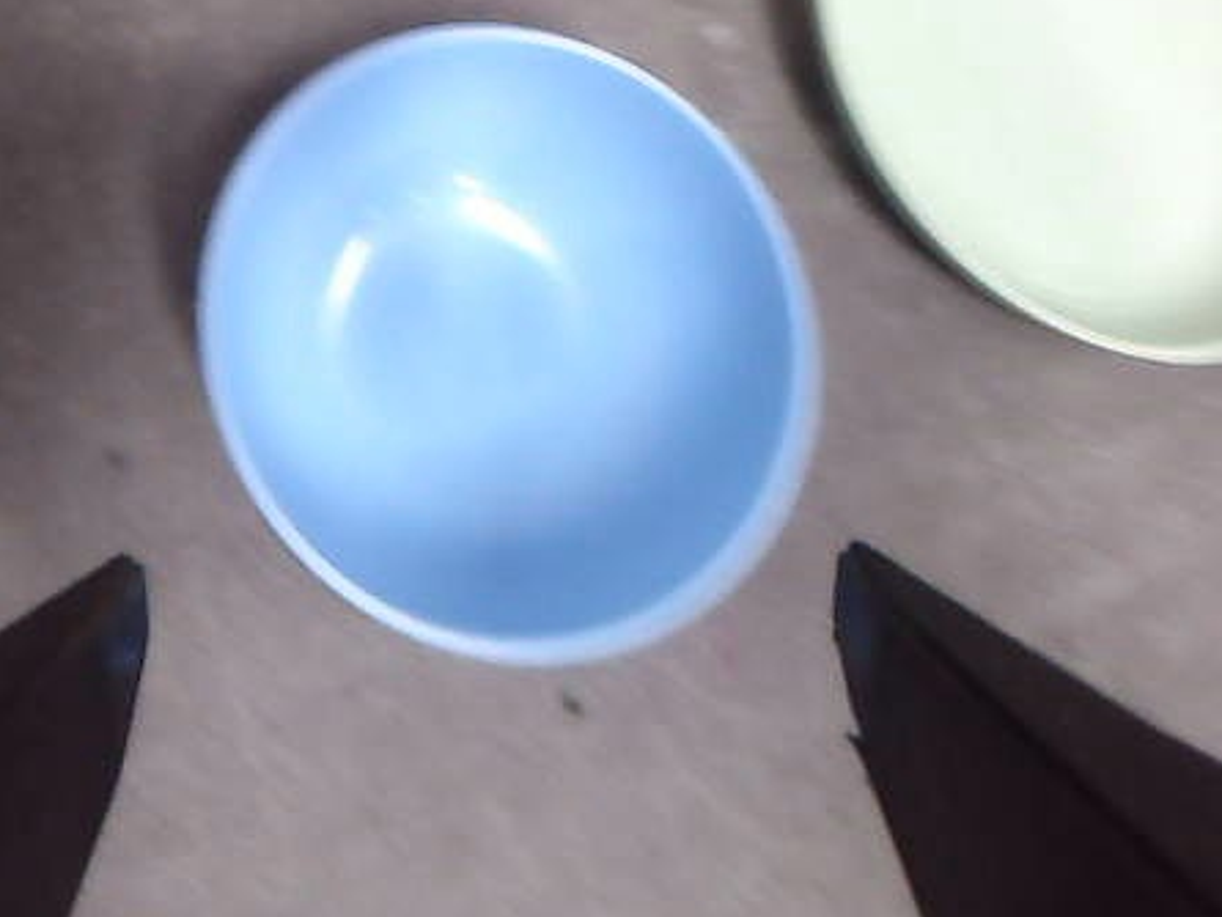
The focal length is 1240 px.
> which is deeper the bowl or the plate
The plate sits farther back.
> I need the width of the bowl. I need it in cm.
Probably around 14.3 centimeters.
